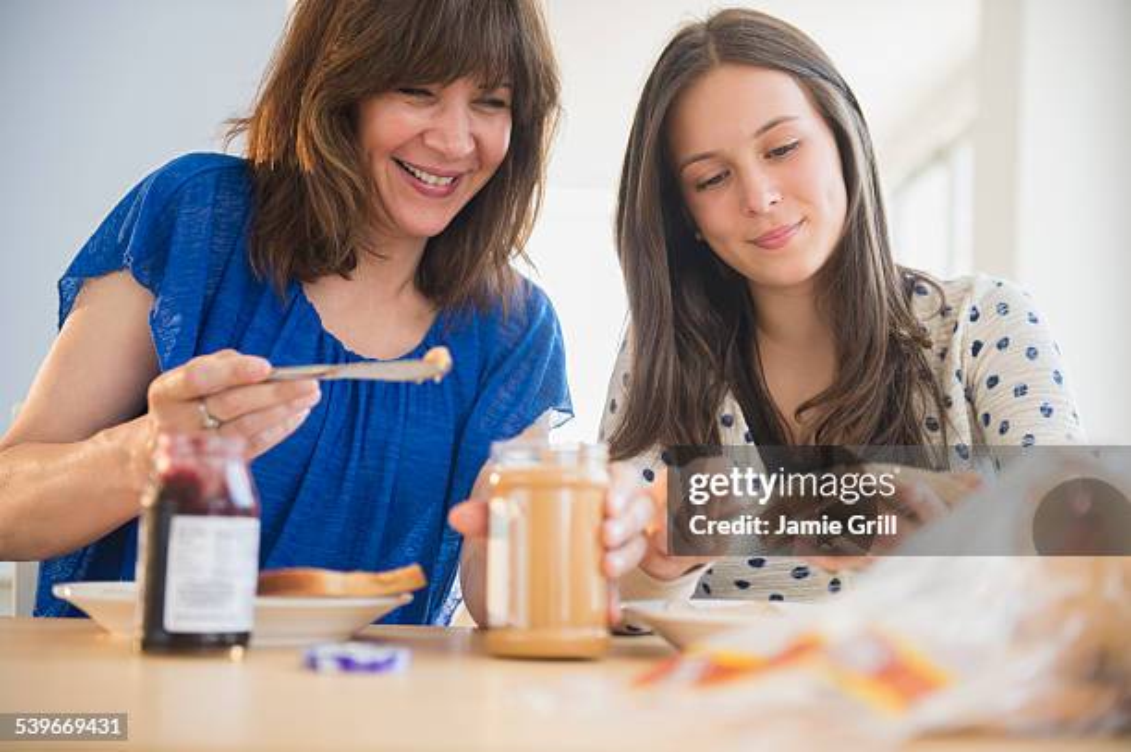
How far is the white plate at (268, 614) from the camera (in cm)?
92.0
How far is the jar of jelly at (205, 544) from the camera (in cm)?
80.4
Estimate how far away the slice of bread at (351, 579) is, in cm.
96.8
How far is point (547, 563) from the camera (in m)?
0.852
